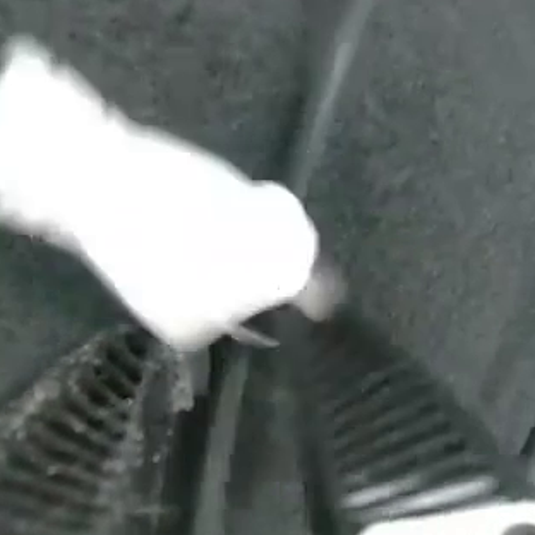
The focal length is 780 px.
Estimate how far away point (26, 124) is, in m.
0.094
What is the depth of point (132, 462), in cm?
9.2
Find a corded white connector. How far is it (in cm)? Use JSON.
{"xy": [60, 177], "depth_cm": 9.8}
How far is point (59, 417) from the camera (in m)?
0.096
